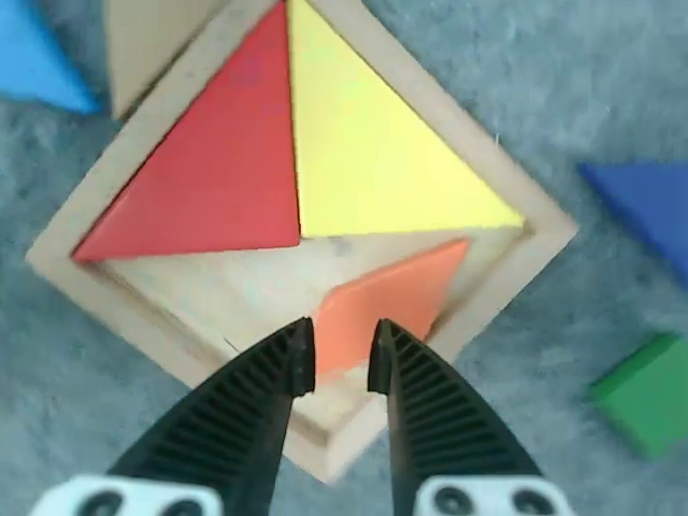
Which one is more distant from the lens: the yellow triangle @ column 371, row 149 or the surface at column 669, row 440?

The surface at column 669, row 440 sits farther back.

am i right that the surface at column 187, row 127 is further from camera than the surface at column 577, row 317
Yes or no?

no

Calculate the distance from the yellow triangle @ column 371, row 149 to the surface at column 187, row 127.

Around 5.6 centimetres.

Can you estimate how far the surface at column 76, row 272 is from the surface at column 413, row 348?

About 11.2 centimetres apart.

The surface at column 318, row 245 — depth?

Estimated at 16.3 centimetres.

Which of the two, the surface at column 413, row 348 or the surface at column 76, row 272, is further from the camera?

The surface at column 76, row 272 is further away.

What is the depth value of the surface at column 239, row 127?

It's roughly 14.8 centimetres from the lens.

Quick check: how far is the surface at column 239, row 127 from the surface at column 669, row 440?

That's roughly 18.4 centimetres.

